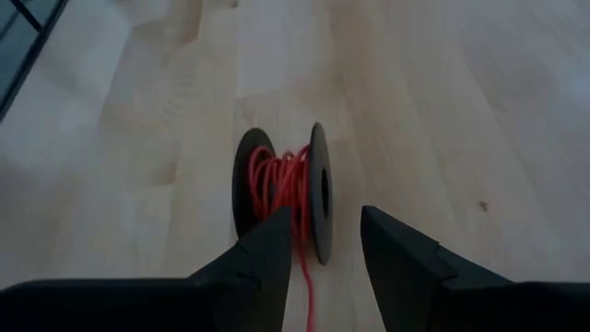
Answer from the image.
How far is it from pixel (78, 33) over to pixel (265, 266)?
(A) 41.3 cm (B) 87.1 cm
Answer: A
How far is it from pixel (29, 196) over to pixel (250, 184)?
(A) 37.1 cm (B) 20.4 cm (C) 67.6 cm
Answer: B
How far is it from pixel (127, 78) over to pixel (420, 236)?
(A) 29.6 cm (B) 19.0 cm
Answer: A
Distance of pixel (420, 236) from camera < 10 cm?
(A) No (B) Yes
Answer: B
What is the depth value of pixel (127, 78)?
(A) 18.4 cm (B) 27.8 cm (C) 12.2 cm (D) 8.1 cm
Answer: B
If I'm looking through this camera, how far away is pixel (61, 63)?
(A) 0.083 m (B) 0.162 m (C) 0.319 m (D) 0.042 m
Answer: C
